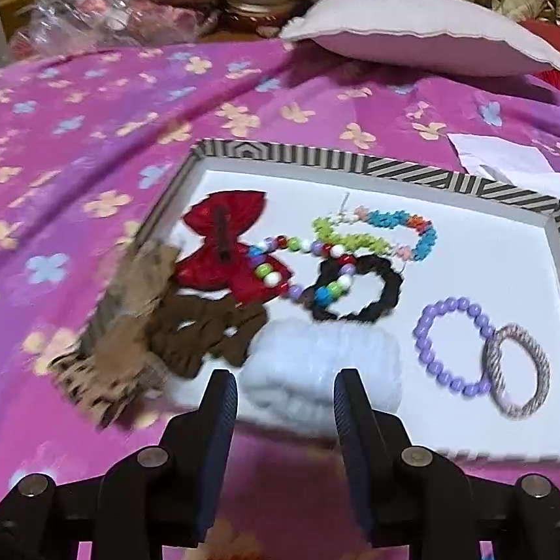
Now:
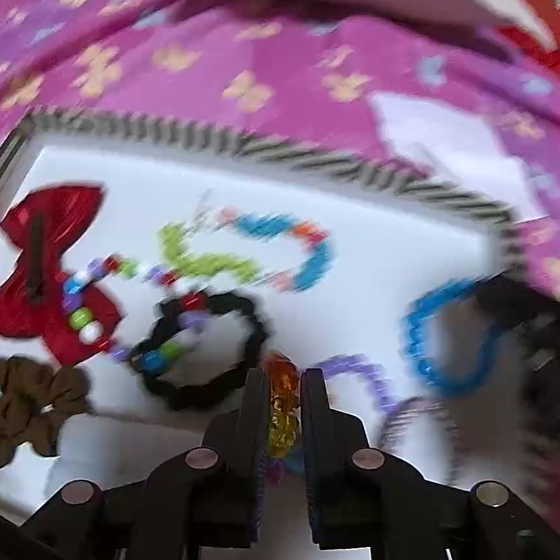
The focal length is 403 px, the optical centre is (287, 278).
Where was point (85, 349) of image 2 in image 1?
[267, 291]
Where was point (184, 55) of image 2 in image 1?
[303, 112]
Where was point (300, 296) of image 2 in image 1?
[417, 262]
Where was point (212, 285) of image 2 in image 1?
[357, 254]
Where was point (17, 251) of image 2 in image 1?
[200, 234]
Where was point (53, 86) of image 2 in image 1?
[204, 130]
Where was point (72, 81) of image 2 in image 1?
[220, 127]
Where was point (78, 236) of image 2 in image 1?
[251, 224]
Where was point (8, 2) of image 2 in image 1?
[134, 67]
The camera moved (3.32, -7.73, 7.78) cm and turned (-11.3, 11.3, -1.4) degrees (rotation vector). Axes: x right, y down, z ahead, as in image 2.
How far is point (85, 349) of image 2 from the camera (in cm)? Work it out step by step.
In image 1: (267, 291)
Lens distortion: too large to triangulate
Estimated depth ~ 17.2 cm
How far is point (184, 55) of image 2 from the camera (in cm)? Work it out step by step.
In image 1: (303, 112)
Lens distortion: too large to triangulate
Estimated depth ~ 30.1 cm
